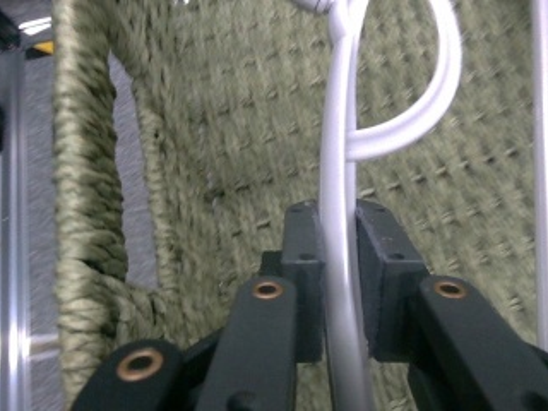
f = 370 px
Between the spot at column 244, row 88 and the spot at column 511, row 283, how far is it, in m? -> 0.171 meters or so.
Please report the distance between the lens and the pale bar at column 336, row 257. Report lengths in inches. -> It's about 3.6 inches away.
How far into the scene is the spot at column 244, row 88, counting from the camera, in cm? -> The camera is 21.4 centimeters from the spot at column 244, row 88.
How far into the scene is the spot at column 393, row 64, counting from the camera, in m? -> Roughly 0.207 meters.
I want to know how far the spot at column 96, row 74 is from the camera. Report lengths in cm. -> 9.1 centimeters.
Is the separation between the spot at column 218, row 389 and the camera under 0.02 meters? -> No
